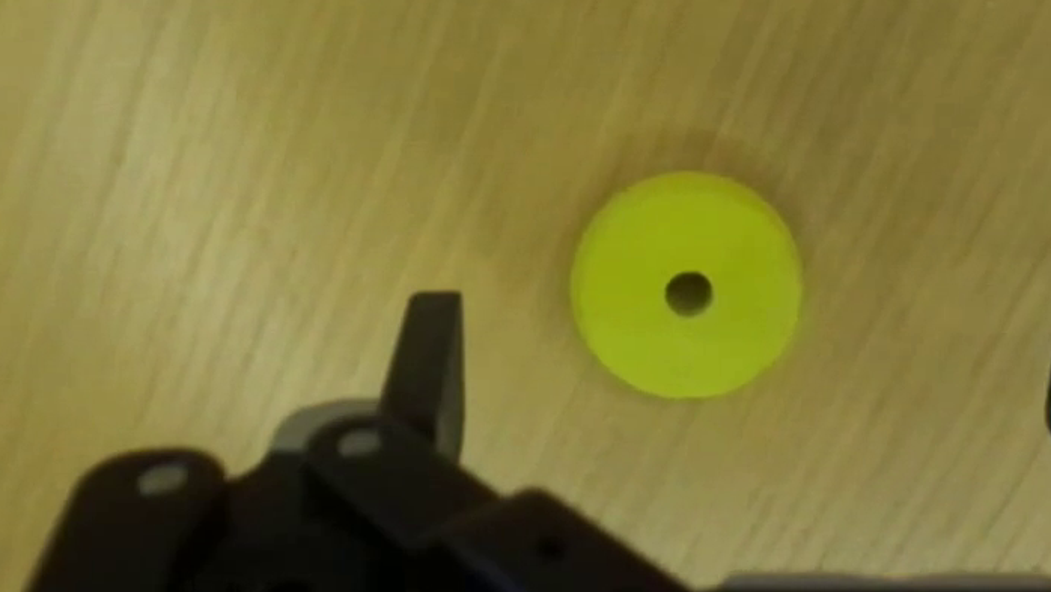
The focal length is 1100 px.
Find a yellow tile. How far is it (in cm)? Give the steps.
Position in the image: (690, 345)
Edge pixels: (569, 285), (803, 285)
Apparent size = 803 - 569 = 234 px
Real size: about 3.6 cm
Depth = focal length * real size / apparent size = 1100 * 3.6 / 234 = 16.9 cm
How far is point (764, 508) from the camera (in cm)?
19.4
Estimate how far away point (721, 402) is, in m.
0.189
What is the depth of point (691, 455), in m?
0.192
